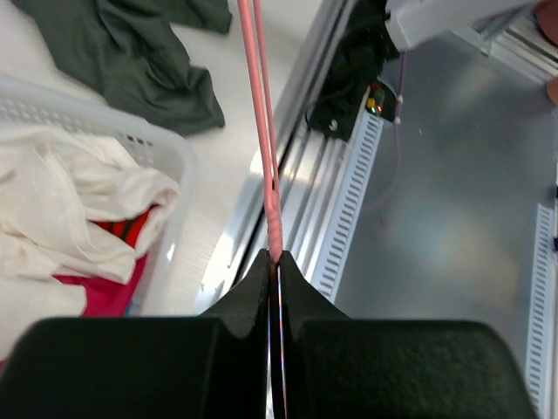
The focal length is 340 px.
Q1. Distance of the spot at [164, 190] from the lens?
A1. 32.6 cm

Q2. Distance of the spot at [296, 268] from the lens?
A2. 11.7 cm

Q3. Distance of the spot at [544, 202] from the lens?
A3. 62.4 cm

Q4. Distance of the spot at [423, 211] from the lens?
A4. 54.0 cm

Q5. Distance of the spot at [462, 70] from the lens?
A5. 65.3 cm

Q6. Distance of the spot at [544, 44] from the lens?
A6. 75.0 cm

